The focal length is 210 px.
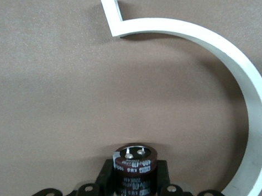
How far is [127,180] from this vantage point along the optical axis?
133 millimetres

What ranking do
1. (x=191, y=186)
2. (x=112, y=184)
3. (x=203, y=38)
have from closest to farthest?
(x=203, y=38) → (x=112, y=184) → (x=191, y=186)

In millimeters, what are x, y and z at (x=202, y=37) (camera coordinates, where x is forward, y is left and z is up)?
(126, -43, 37)

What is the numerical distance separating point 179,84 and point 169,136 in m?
0.041

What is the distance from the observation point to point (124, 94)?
6.28 inches

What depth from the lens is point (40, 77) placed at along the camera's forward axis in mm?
161

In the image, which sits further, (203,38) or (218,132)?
(218,132)

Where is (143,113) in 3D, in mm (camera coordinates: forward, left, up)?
(161, -10, -12)

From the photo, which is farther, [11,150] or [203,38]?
[11,150]

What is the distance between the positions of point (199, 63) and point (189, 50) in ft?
0.038

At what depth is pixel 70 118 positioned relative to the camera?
0.165 meters

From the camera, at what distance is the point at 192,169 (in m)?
0.167

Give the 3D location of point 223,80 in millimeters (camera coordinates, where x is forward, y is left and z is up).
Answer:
(153, -69, 13)

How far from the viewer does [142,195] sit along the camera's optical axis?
13.5 centimetres

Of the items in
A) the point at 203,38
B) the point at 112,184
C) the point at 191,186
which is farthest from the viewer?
the point at 191,186

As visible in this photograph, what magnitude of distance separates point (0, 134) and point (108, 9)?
0.125 m

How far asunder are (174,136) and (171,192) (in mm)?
56

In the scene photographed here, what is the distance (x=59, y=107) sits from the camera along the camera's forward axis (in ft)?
0.539

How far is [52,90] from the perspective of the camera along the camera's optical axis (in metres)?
0.162

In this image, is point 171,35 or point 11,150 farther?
point 11,150

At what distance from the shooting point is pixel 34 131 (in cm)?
16.9

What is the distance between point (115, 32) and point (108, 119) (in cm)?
6.6

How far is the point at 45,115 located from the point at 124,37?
0.270ft
